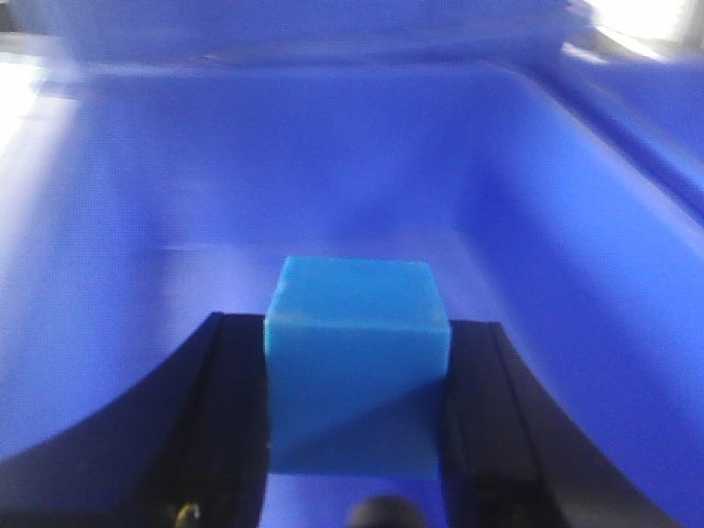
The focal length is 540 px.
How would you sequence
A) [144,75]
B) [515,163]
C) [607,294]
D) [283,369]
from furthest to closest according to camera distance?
[515,163] → [144,75] → [607,294] → [283,369]

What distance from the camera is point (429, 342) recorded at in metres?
0.095

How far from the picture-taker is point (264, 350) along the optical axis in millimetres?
97

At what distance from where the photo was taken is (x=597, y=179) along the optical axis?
1.098 feet

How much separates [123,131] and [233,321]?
349 mm

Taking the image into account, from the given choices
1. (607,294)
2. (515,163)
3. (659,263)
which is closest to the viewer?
(659,263)

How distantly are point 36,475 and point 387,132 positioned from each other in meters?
0.418

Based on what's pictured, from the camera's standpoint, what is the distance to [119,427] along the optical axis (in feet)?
0.240

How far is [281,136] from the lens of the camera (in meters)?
0.439

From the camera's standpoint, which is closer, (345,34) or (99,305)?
(99,305)

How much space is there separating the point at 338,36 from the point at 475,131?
141 millimetres

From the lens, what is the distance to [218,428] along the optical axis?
0.260 ft

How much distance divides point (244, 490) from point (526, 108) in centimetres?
38.3

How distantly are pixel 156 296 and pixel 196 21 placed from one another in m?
0.213

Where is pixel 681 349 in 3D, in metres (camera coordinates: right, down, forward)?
(0.178, 0.057, 0.282)

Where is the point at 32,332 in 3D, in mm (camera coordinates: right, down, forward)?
(-137, 42, 247)

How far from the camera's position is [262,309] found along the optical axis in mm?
436

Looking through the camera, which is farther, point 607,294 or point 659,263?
point 607,294

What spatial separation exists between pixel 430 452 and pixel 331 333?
0.031 meters

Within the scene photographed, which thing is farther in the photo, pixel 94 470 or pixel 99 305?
pixel 99 305

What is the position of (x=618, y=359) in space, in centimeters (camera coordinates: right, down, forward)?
(17.0, 7.2, 32.8)

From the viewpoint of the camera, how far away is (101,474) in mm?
62

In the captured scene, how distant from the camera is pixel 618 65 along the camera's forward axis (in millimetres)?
477
